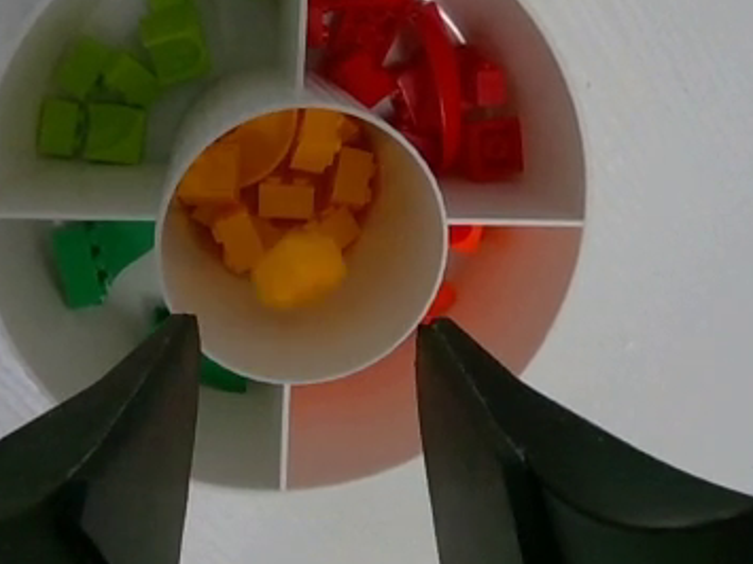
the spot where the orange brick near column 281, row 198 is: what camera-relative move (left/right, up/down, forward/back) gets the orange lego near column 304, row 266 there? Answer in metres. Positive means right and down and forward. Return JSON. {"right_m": -0.007, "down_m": -0.018, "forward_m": 0.024}
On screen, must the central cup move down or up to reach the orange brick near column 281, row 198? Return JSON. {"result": "up"}
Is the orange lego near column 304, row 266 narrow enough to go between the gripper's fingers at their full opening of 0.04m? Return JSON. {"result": true}
